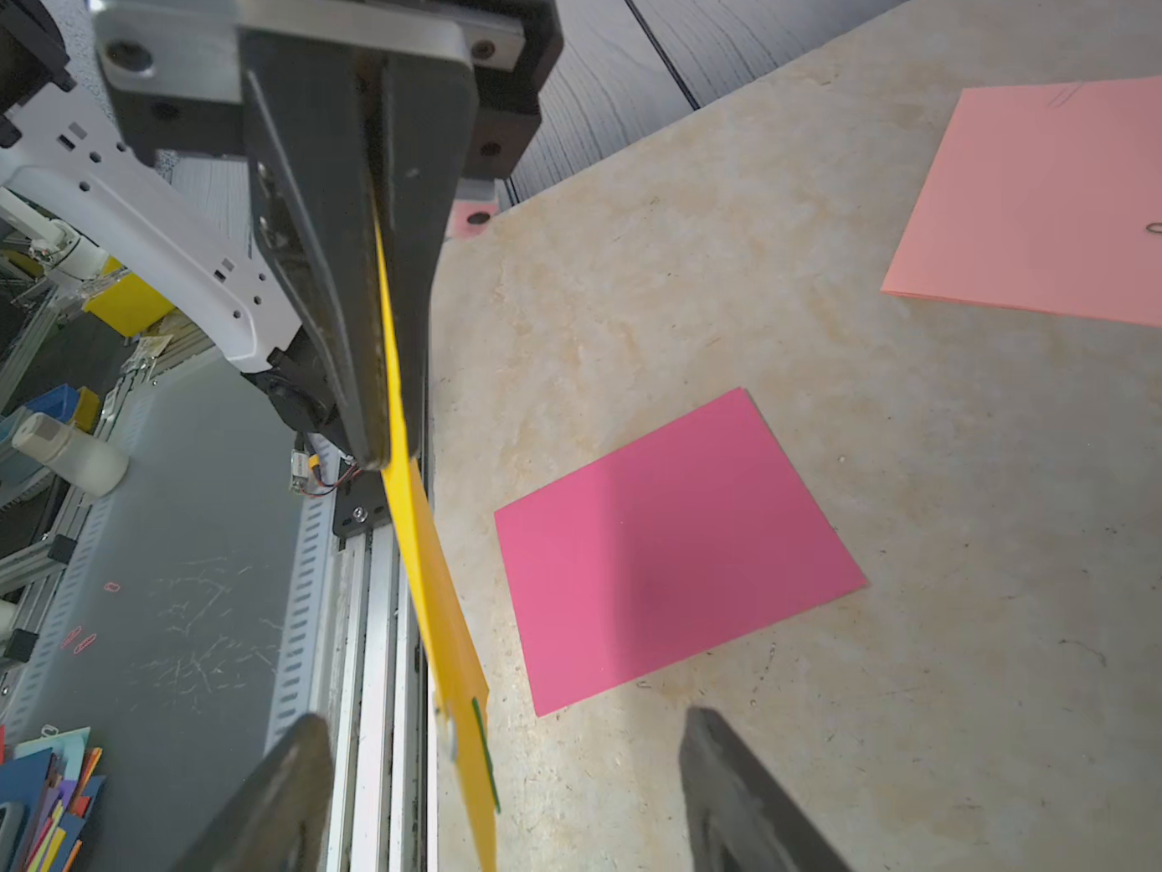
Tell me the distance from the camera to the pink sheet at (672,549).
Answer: 36.9 cm.
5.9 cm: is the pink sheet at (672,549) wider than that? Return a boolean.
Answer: True
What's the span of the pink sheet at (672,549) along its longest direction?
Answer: 20.5 cm.
